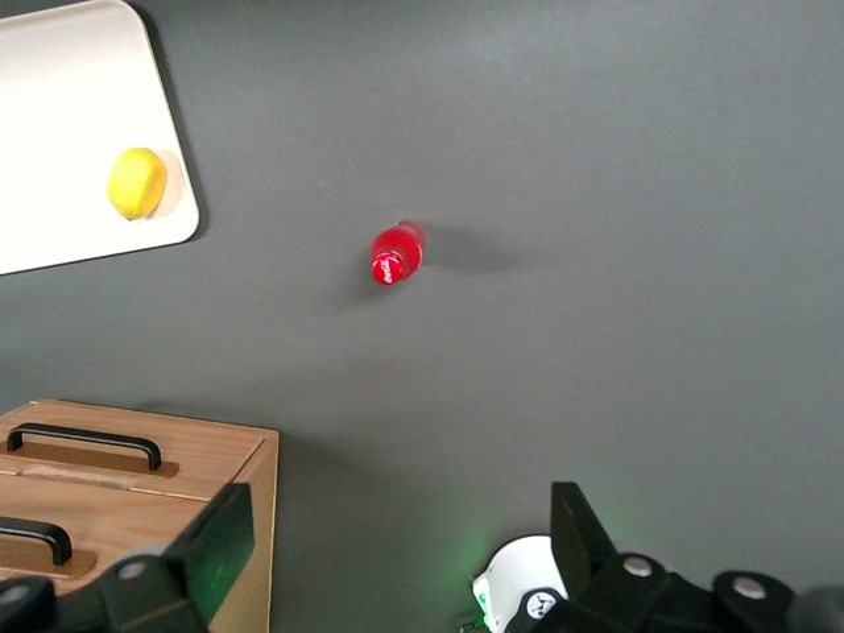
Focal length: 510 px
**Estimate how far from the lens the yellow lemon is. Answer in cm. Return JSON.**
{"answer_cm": 55.0}

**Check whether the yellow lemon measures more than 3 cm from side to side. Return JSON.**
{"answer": true}

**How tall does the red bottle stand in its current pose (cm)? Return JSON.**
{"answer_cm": 17.0}

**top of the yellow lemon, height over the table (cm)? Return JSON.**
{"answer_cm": 4.8}

